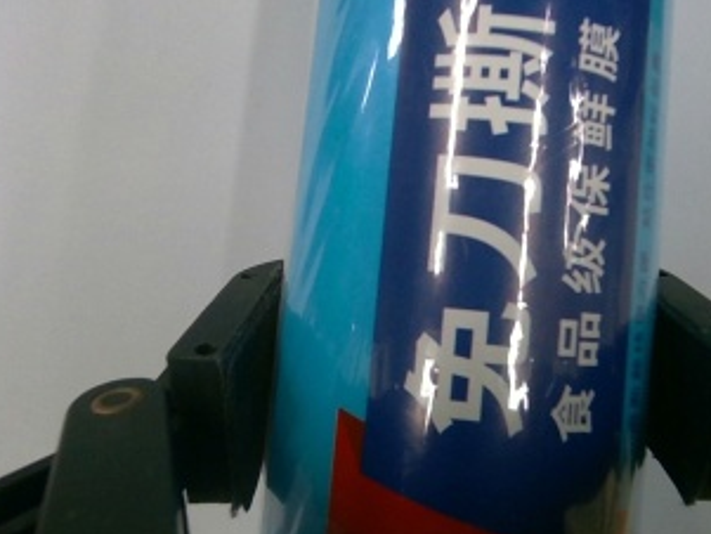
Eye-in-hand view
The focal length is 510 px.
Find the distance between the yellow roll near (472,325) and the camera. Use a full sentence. I'd need a view that shows the yellow roll, and this one doesn't.
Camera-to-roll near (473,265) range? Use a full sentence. Looking through the camera, the roll near (473,265) is about 6.1 cm away.
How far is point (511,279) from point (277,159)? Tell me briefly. The distance of point (511,279) from point (277,159) is about 7.9 cm.
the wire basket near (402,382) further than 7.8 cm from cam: I don't see any wire basket in this image.
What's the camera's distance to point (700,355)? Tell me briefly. The distance from the camera to point (700,355) is 6.8 cm.
